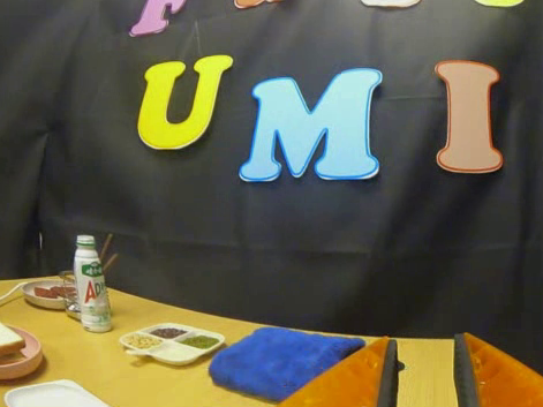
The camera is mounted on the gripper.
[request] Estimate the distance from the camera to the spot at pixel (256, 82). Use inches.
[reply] 39.5
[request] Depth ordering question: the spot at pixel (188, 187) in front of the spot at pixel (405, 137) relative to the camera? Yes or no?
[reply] No
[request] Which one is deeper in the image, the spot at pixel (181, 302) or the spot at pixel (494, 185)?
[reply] spot at pixel (181, 302)
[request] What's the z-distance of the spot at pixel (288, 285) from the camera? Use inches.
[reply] 35.2
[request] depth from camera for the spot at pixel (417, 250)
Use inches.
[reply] 31.6
